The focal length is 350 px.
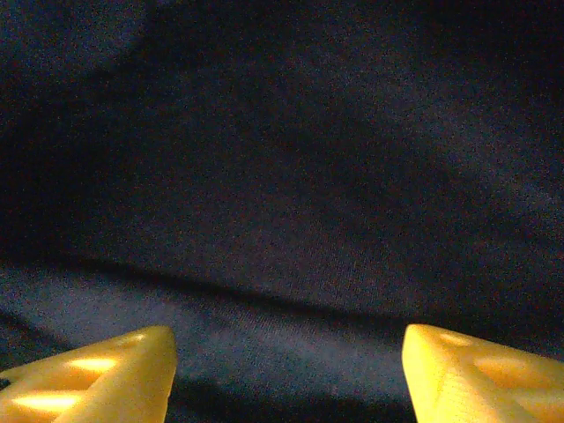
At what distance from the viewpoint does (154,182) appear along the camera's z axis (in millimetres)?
143

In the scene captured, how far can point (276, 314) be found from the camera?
11.8 centimetres

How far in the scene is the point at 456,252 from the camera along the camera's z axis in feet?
0.413

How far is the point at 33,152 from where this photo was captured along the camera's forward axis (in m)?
0.151

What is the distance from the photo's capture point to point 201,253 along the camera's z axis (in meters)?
0.129

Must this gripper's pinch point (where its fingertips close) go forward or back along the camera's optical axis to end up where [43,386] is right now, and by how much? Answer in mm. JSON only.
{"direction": "back", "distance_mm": 28}

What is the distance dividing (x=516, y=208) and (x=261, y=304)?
10.5 cm

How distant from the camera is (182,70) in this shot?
0.558 feet

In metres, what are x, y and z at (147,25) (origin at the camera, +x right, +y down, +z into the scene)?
(-0.073, -0.102, 0.183)

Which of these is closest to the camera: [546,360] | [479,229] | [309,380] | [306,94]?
[546,360]

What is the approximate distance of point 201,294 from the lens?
0.400ft

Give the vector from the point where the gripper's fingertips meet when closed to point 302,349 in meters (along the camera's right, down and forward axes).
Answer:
(0.005, 0.009, 0.020)

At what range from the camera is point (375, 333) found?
11.4 cm

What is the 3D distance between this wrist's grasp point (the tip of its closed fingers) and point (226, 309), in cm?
3.4

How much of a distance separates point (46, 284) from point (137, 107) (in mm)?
85

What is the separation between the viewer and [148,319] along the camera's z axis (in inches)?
4.67

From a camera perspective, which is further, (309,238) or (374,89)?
(374,89)

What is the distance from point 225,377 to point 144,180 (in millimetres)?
84

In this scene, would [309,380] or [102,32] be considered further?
[102,32]

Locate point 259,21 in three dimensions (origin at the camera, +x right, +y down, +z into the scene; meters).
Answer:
(-0.013, -0.104, 0.183)

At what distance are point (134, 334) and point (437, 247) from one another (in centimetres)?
10.4

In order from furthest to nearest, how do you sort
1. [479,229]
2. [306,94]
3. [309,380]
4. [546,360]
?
1. [306,94]
2. [479,229]
3. [309,380]
4. [546,360]

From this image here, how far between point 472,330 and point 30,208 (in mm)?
173

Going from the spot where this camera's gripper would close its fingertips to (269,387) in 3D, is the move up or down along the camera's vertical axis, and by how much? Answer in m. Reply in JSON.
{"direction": "down", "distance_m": 0.020}

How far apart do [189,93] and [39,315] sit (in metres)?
0.111

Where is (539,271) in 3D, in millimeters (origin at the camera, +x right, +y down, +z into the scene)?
(91, 20, 121)

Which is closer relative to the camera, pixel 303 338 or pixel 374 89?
pixel 303 338
